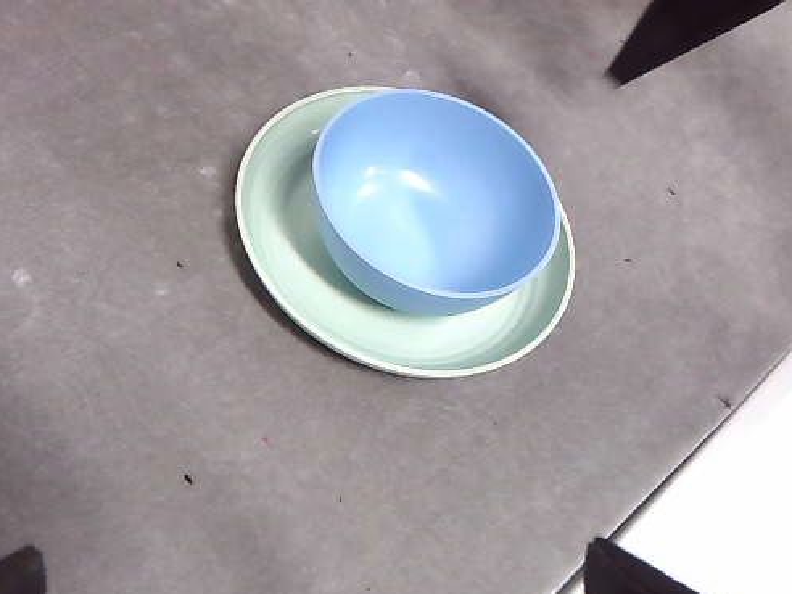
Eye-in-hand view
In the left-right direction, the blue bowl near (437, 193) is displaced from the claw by 71 mm to the right.
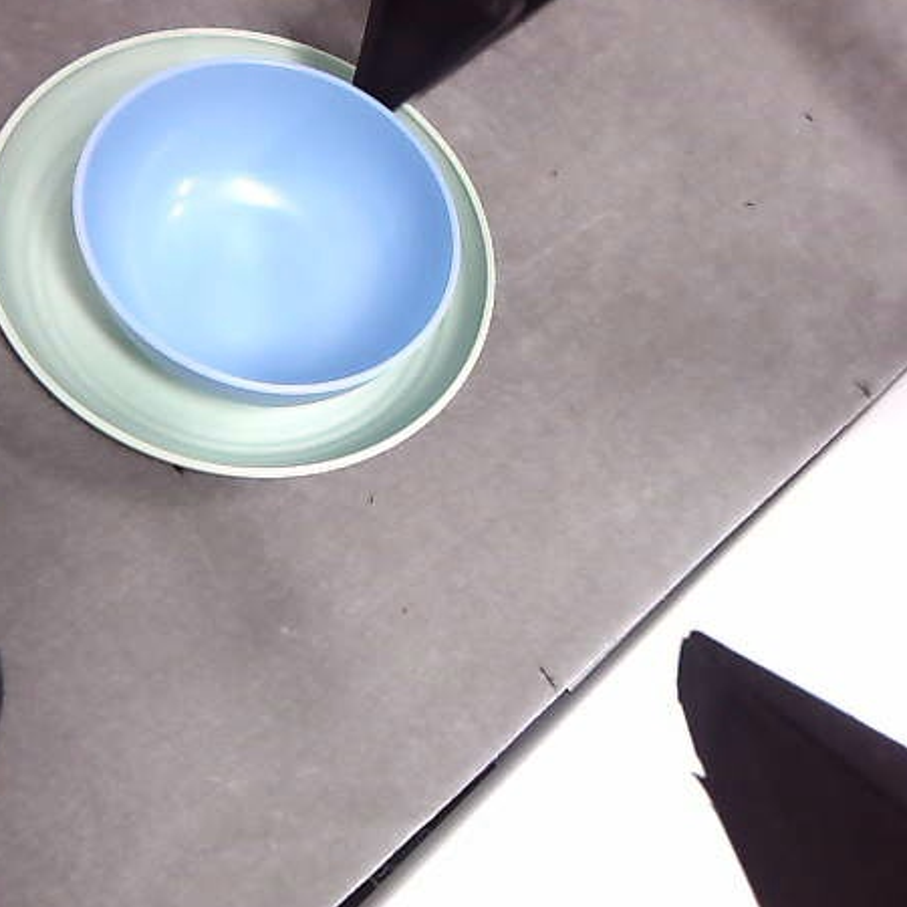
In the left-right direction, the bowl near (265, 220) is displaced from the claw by 34 mm to the left.
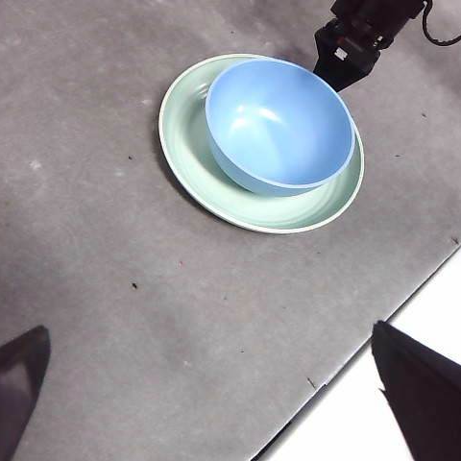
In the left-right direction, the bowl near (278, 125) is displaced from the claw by 65 mm to the right.
